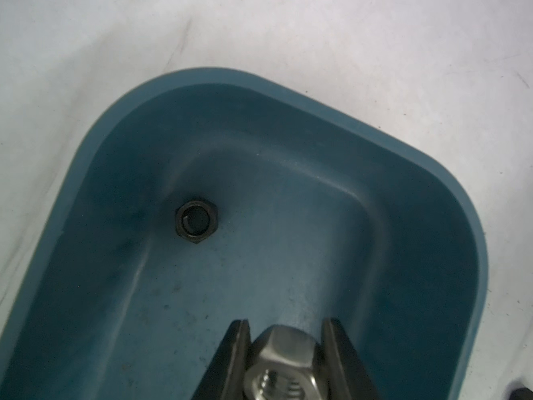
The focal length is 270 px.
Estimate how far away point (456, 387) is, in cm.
11.3
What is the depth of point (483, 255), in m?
0.113
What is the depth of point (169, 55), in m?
0.150
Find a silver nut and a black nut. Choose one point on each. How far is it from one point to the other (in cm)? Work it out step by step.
Silver nut: at (284, 382), depth ≈ 7.4 cm
Black nut: at (195, 215), depth ≈ 14.6 cm
Gap in the image plane ≈ 5.7 cm
Depth gap = 14.6 − 7.4 = 7.2 cm
Straight-line distance = √(gap in the image plane² + depth gap²) = √(5.7² + 7.2²) = 9.2 cm
